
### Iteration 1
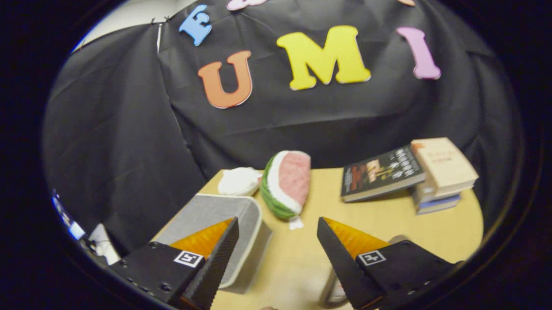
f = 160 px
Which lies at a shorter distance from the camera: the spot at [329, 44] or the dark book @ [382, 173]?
dark book @ [382, 173]
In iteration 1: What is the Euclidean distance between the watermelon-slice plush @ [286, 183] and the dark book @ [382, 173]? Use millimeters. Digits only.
292

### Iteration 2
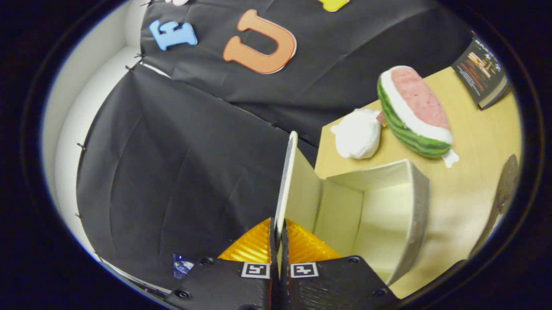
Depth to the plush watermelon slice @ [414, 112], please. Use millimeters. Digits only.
231
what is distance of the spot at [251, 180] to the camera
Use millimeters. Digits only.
943

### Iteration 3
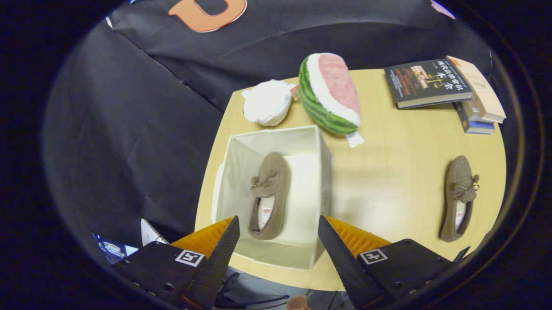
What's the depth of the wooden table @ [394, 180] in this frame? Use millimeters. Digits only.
304
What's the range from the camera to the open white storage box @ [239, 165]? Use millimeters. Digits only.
364

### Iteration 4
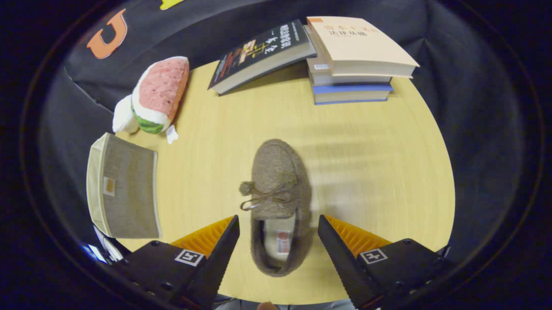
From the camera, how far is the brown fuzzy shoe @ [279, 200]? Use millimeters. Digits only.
199
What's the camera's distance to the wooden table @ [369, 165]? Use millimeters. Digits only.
246
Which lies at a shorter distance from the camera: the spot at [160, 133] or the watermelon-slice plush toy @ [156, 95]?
watermelon-slice plush toy @ [156, 95]
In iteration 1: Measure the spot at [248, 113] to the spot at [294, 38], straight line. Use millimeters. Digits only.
486
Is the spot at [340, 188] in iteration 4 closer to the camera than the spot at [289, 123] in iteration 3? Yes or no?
yes
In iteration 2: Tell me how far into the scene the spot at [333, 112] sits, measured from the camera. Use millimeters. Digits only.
772
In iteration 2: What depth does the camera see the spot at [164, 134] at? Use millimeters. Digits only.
819
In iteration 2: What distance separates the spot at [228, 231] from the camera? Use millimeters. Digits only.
878
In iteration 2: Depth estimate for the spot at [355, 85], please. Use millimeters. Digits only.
577
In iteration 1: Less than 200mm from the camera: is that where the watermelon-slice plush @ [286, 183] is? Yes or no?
no
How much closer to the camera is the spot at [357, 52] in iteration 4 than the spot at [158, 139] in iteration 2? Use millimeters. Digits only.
615
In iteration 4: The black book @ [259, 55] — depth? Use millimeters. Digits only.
277
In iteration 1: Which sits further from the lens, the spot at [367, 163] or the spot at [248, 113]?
spot at [248, 113]
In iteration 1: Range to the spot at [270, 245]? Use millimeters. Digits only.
379
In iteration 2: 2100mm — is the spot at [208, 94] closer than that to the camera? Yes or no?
yes
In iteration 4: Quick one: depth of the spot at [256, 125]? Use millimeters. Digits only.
325
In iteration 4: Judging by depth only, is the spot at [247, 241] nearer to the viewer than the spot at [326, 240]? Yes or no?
no
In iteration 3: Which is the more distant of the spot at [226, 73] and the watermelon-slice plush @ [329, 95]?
spot at [226, 73]
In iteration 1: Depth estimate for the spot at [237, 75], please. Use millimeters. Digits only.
714
